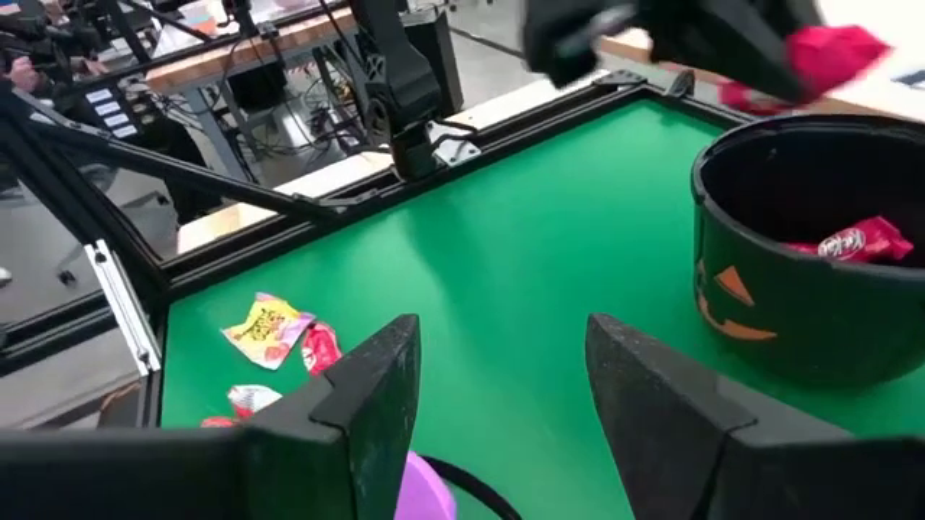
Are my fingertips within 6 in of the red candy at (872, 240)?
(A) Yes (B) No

B

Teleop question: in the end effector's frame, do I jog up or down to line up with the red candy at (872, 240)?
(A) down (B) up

A

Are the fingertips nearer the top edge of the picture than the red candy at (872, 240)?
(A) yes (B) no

B

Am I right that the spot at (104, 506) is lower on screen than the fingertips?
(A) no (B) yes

B

